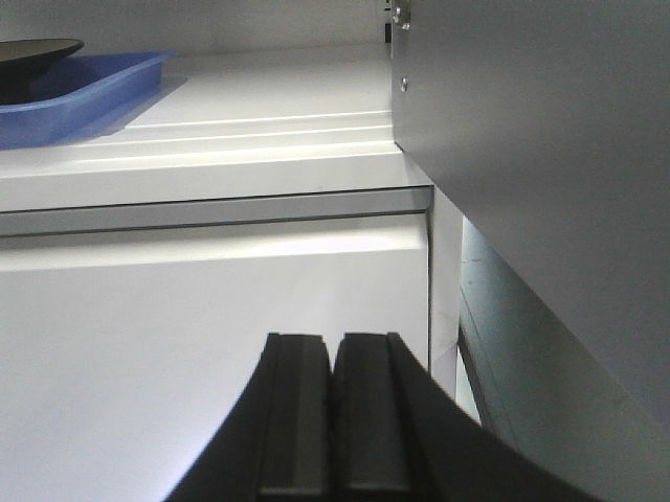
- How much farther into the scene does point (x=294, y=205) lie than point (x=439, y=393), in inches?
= 10
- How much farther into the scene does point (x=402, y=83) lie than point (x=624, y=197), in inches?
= 7
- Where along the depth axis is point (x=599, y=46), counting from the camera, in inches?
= 5
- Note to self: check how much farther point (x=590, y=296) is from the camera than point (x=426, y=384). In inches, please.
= 2
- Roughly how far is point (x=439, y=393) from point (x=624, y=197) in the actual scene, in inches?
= 3
